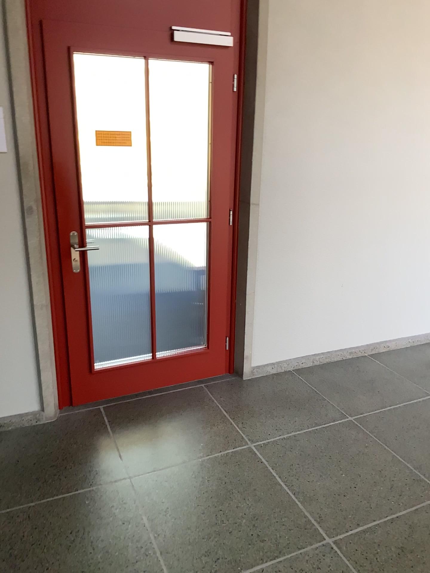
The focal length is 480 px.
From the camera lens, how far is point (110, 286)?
2.80 meters

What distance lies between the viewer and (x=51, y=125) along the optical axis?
244cm

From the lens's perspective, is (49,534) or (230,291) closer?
(49,534)

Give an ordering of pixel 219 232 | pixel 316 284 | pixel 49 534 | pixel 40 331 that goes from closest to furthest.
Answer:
pixel 49 534
pixel 40 331
pixel 219 232
pixel 316 284

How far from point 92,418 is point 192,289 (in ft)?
3.21

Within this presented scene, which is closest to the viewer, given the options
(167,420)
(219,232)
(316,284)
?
(167,420)

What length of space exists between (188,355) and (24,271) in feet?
3.88

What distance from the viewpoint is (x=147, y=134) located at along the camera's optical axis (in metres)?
2.62

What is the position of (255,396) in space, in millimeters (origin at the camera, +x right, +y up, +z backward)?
(266, -748, -3078)

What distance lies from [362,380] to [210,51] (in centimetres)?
231

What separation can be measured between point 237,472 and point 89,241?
1.46 meters

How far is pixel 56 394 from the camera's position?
2783 millimetres

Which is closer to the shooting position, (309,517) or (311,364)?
(309,517)

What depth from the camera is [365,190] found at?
10.8 ft

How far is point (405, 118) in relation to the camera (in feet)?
10.7

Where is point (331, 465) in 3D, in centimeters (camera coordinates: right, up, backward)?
(60, -95, -244)

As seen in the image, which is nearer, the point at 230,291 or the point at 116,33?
the point at 116,33

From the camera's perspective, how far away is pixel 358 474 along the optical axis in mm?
2373

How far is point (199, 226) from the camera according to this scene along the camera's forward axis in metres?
2.92

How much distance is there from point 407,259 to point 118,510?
8.87 ft

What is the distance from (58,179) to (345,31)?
1927mm

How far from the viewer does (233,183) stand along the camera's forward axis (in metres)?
2.92

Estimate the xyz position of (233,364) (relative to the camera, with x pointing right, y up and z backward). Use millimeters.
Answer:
(130, -584, -3293)
